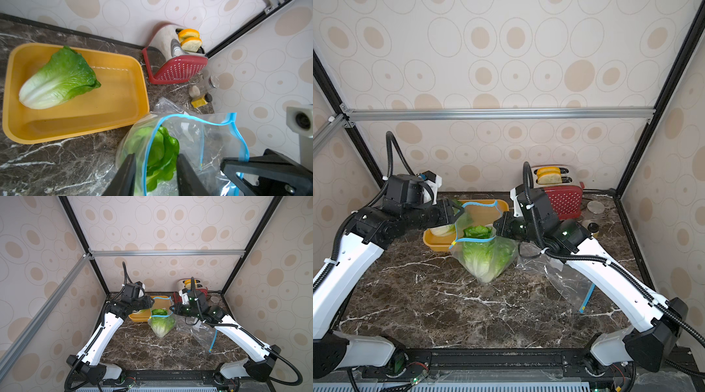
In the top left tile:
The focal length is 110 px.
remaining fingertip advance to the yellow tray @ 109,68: 15 in
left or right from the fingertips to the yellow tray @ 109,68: left
